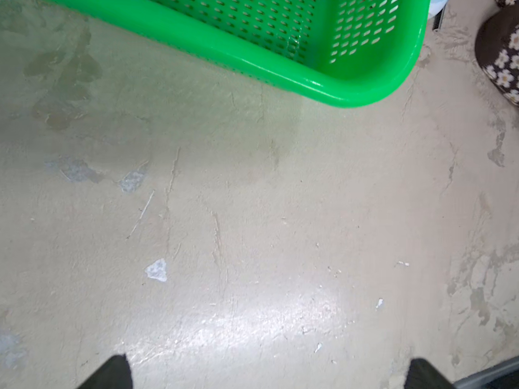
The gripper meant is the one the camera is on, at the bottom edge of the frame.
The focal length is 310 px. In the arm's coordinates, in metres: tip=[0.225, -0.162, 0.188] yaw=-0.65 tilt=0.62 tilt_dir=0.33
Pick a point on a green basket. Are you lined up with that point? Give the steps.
Green basket: at (356, 93)
Spot straight below the gripper: (202, 274)
Gap right in the image ≈ 0.080 m
Gap up in the image ≈ 0.118 m
Image right, in the arm's axes = (cos(yaw), sin(yaw)) = (cos(-0.65), sin(-0.65)) = (0.796, -0.605)
Image up, in the arm's axes = (-sin(yaw), cos(yaw)) = (0.605, 0.796)
Move = gap right × image right + gap up × image up = 0.080 × (0.796, -0.605) + 0.118 × (0.605, 0.796) = (0.135, 0.046) m
New position = tip + move = (0.225, -0.162) + (0.135, 0.046) = (0.360, -0.116) m
Length of the move = √(0.135² + 0.046²) = 0.143 m
Lined up (within 0.02 m)? 0.143 ≥ 0.02, so no
